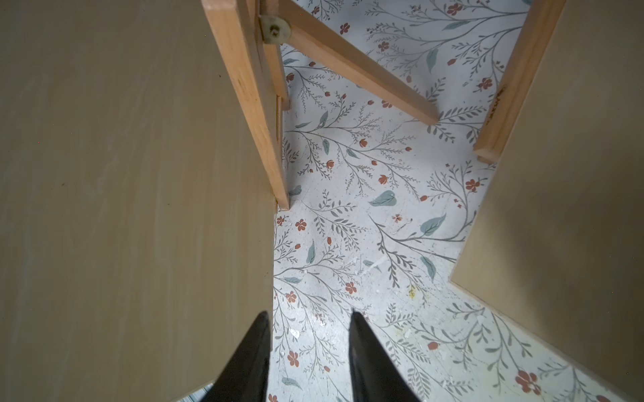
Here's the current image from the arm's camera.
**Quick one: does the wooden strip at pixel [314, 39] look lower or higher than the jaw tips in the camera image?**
Higher

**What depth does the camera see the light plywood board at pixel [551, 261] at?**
Approximately 5.4 inches

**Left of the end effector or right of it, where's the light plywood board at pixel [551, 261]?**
Right

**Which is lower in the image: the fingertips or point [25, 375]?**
Point [25, 375]

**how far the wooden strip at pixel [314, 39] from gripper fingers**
Approximately 5.7 inches

